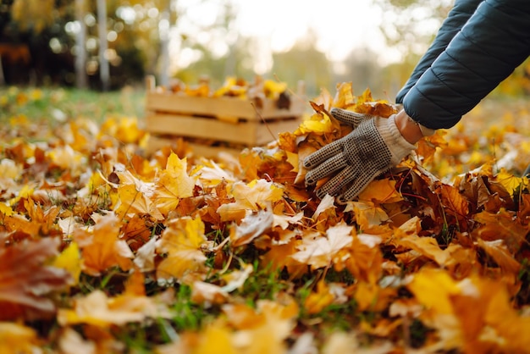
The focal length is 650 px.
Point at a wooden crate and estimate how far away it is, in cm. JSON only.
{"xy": [217, 121], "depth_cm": 202.0}
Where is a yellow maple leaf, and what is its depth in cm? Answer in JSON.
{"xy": [182, 249], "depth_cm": 99.0}
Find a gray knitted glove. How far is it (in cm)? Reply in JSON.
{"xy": [356, 155], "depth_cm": 116.9}
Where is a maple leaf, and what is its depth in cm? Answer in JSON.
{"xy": [111, 310], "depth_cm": 85.7}
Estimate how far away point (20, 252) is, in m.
0.87
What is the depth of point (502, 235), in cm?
106.0
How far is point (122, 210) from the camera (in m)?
1.16
